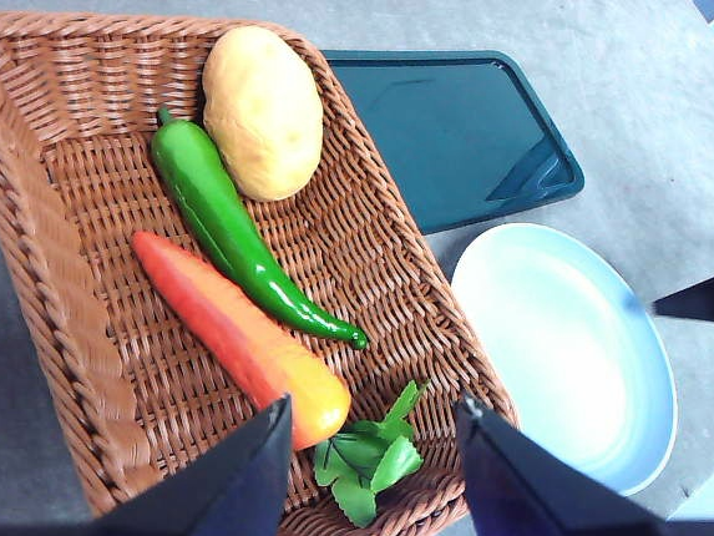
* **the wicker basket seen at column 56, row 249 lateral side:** Left.
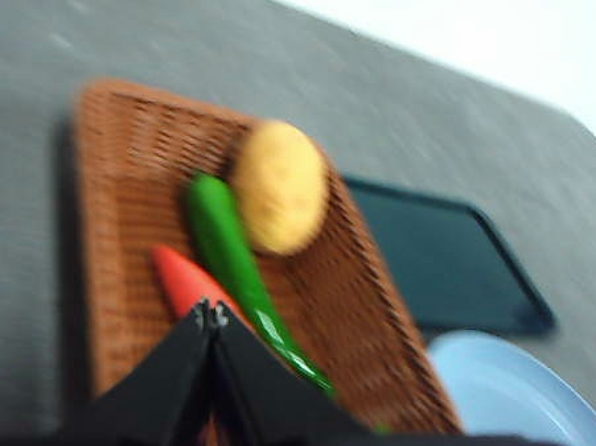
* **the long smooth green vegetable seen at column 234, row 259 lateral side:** Right.
